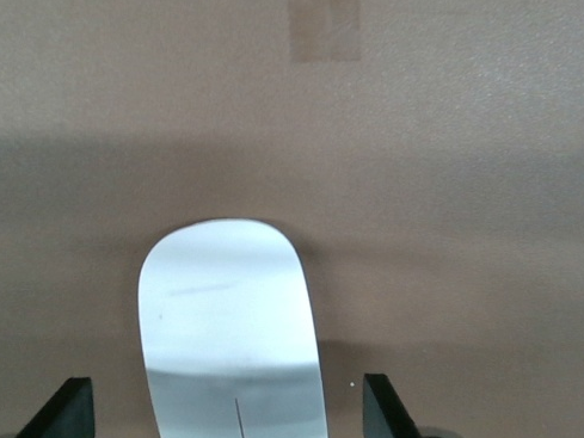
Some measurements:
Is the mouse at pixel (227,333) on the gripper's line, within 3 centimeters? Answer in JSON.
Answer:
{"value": true}
